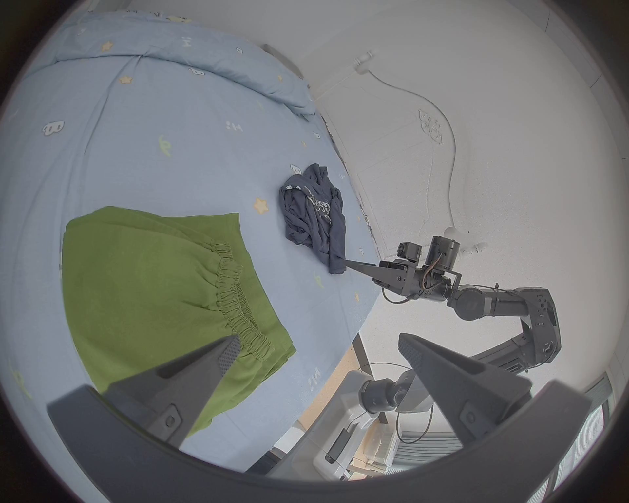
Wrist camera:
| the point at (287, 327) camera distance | 30.8 cm. |
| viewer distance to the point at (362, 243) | 76.7 cm. |
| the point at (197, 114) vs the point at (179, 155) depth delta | 3.9 cm. |
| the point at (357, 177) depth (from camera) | 95.2 cm. |
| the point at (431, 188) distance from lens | 74.7 cm. |
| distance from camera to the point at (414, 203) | 81.4 cm. |
